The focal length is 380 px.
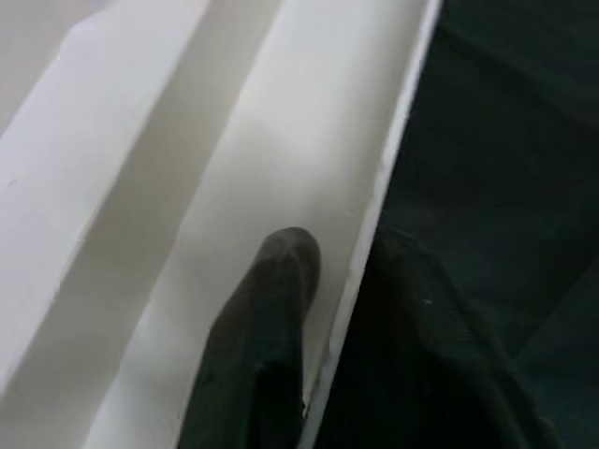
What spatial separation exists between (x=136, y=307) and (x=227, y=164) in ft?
0.208

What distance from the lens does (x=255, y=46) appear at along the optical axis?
17.4 centimetres

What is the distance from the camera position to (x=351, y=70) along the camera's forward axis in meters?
0.155

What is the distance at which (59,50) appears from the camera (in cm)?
18.9

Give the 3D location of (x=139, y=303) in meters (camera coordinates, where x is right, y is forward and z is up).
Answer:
(-0.058, 0.134, -0.028)

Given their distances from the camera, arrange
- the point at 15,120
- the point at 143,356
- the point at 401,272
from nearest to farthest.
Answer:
the point at 401,272 → the point at 143,356 → the point at 15,120

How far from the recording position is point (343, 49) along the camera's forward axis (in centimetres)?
16.0

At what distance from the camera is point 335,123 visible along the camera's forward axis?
0.151 m

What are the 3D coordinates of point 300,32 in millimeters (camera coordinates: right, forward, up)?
(-1, 169, 86)

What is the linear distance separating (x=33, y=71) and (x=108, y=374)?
155 millimetres

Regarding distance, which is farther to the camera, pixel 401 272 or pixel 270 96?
pixel 270 96

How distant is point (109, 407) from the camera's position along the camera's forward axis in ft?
0.410

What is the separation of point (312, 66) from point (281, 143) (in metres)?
0.038

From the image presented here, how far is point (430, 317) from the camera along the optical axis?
0.061 metres

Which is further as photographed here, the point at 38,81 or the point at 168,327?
the point at 38,81

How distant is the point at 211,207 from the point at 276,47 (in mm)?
80

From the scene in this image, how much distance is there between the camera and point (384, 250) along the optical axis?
73mm

